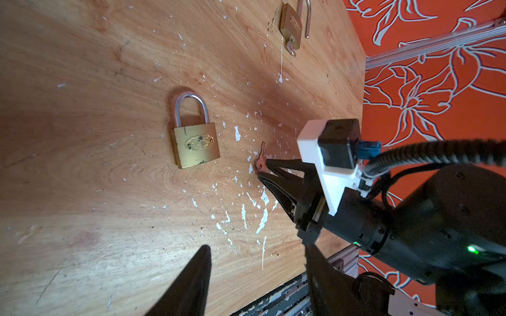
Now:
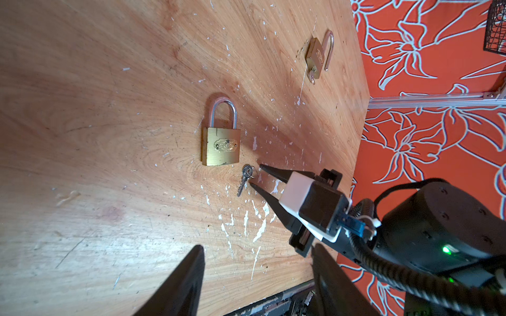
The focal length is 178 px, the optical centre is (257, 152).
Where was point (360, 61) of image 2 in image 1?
[347, 19]
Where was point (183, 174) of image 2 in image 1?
[159, 183]
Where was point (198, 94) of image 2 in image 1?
[156, 95]
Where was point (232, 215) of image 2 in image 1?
[227, 212]
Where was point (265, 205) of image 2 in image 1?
[263, 194]
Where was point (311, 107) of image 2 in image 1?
[297, 82]
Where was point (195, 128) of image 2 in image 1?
[162, 132]
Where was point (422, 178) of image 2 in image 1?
[435, 130]
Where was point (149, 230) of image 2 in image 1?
[133, 246]
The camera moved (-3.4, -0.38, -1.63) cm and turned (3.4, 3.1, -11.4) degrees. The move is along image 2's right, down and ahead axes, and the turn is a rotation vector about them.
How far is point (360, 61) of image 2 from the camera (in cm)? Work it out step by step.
Match in image 1: (347, 19)
Lens distortion: small, but non-square pixels can throw off triangulation
Estimated depth ≈ 63.1 cm
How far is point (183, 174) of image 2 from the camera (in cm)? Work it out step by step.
Match in image 1: (159, 183)
Lens distortion: small
Without the rotation = (159, 183) rotated by (-3.4, -3.1, 11.4) degrees = (140, 173)
Parallax in x = 140 - 183 = -43 px
Pixels from centre = 140 - 257 = -117 px
Depth = (focal length × move right - pixels from centre × move ahead) / parallax = (178 × (-3.4) - (-117) × (-1.63)) / (-43) = (-605.2 - 190.71) / (-43) = -795.91 / (-43) = 18.5 cm
